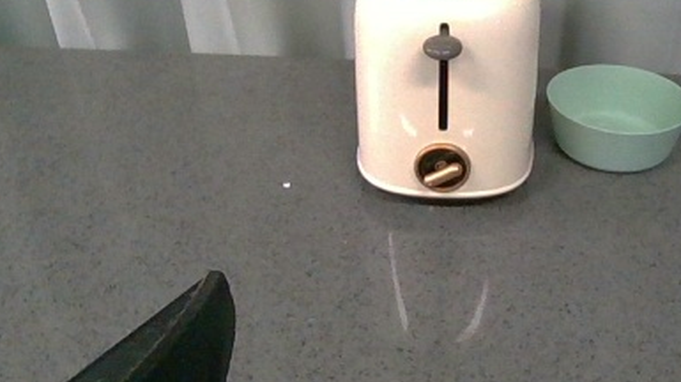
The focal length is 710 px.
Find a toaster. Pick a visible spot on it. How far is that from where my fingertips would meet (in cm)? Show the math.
Where the fingertips would meet: pixel (506, 301), depth ≈ 10.2 cm
Toaster: pixel (448, 45), depth ≈ 43.9 cm
Forward = object depth − fingertip depth = 43.9 − 10.2 = 33.7 cm
Right of the fingertips ≈ -0.7 cm
Down from the fingertips ≈ -8.8 cm
Total distance = √(forward² + right² + down²) = √(33.7² + (-0.7)² + (-8.8)²) = 34.8 cm
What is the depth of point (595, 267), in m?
0.477
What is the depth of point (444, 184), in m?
0.499
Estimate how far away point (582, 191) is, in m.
0.553
